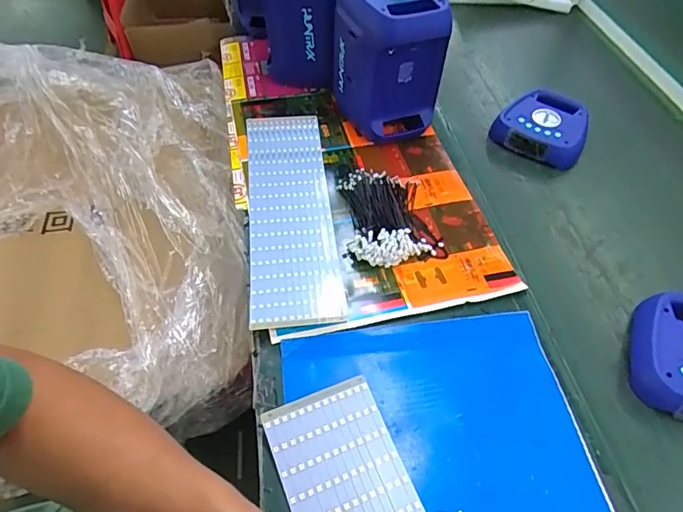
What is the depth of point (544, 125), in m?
0.891
